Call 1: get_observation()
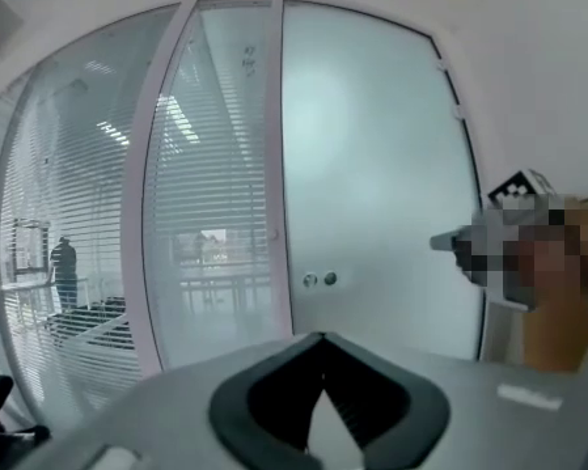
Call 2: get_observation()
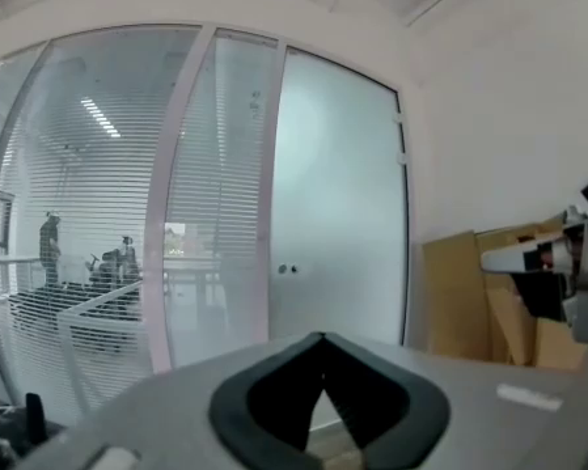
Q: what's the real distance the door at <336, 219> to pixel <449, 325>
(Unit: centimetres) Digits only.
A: 74.6
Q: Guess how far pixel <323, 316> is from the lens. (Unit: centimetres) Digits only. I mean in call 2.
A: 89.5
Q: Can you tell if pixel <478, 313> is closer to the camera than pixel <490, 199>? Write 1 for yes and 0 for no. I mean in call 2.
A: 1
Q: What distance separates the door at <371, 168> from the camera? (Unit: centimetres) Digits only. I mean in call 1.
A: 60.0
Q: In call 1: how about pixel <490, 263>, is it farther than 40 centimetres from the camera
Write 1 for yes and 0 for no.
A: 0
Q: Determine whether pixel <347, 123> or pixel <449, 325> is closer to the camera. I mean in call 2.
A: pixel <449, 325>
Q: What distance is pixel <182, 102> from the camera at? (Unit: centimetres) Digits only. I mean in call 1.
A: 52.9
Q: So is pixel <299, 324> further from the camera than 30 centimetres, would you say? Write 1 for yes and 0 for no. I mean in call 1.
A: 1
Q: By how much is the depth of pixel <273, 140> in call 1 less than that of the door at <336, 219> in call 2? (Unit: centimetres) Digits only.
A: 39.1
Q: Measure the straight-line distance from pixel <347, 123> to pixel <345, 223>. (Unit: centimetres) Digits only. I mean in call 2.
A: 57.5
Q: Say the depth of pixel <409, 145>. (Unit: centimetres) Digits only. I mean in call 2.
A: 111.5
